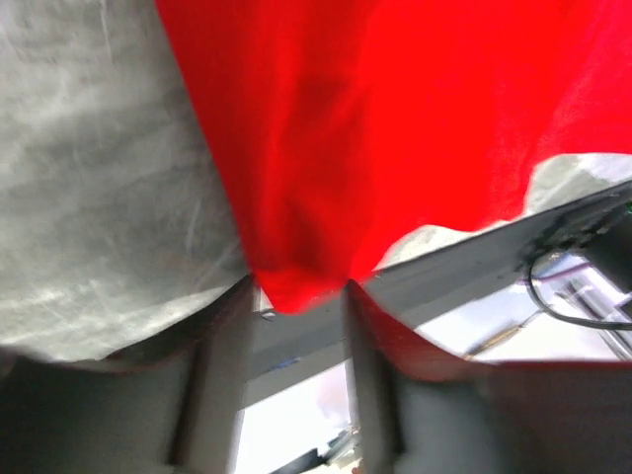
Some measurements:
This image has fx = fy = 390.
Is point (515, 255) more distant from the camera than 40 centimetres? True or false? false
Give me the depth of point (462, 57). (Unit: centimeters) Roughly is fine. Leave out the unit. 11
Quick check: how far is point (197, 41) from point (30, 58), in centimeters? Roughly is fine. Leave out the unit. 3
